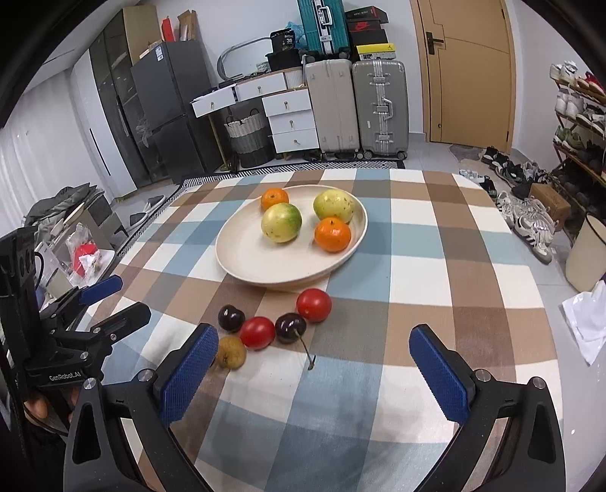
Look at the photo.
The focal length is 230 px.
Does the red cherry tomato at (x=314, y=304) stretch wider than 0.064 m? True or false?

False.

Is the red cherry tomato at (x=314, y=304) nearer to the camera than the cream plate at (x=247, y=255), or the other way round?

The red cherry tomato.

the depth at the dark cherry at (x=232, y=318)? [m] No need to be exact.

0.24 m.

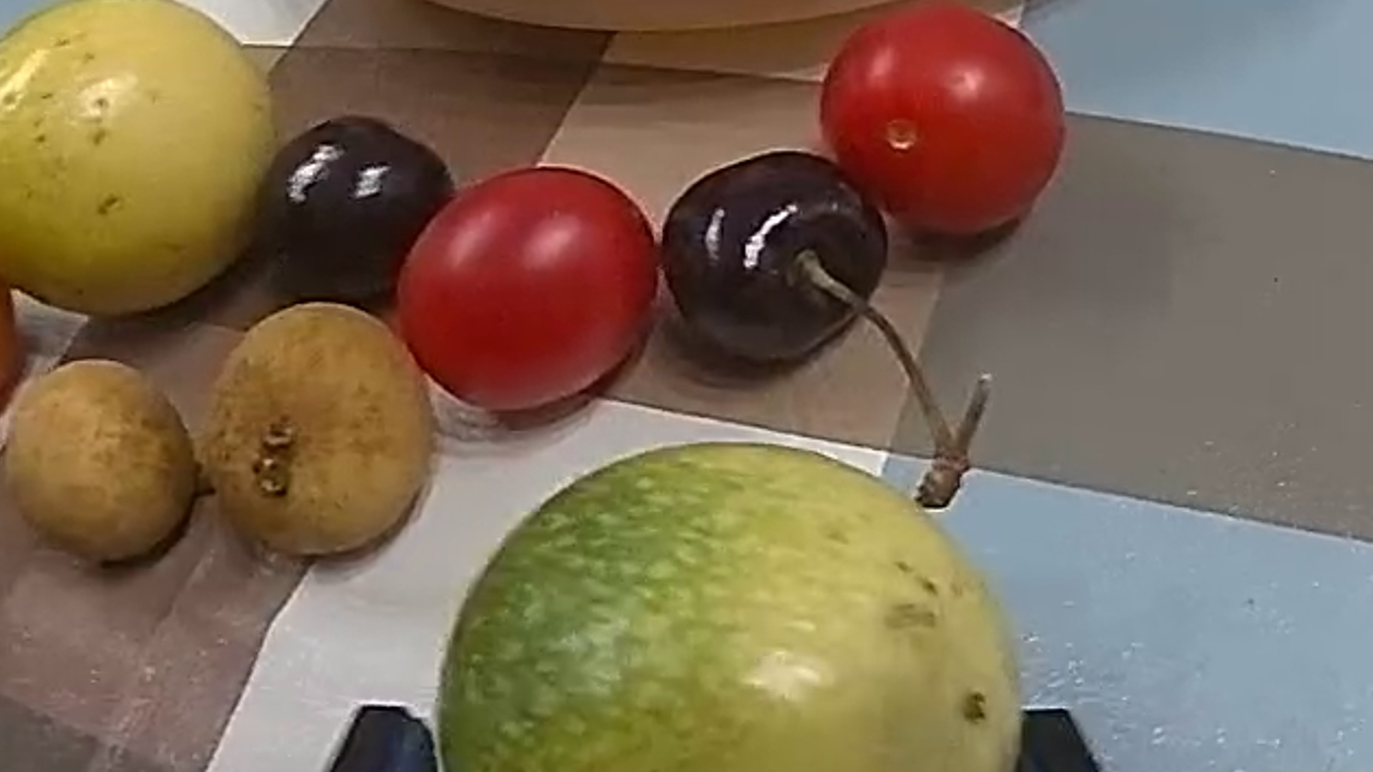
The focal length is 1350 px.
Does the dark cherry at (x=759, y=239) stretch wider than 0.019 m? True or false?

True.

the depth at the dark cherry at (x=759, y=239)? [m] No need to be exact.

0.19 m.

